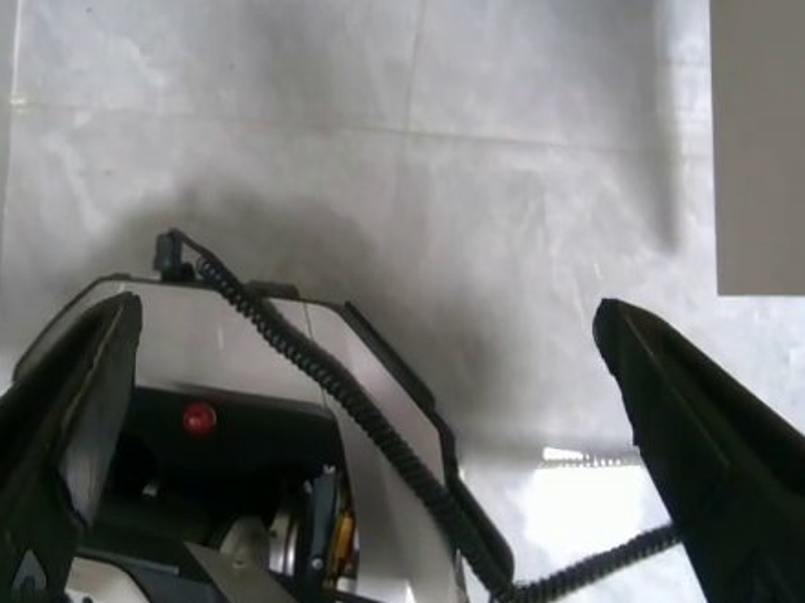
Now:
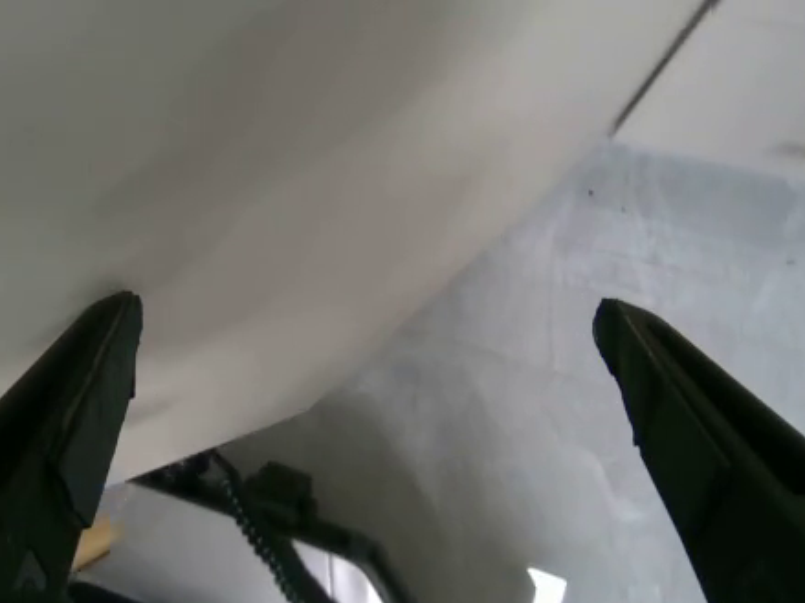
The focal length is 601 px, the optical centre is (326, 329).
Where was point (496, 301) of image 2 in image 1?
[599, 91]
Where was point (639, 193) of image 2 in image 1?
out of view
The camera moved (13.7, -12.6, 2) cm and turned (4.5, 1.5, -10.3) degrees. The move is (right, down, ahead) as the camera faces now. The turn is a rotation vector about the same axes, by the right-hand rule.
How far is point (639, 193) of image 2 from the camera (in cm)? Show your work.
Match in image 1: out of view, so can't triangulate
Depth by eye ≈ 64.8 cm
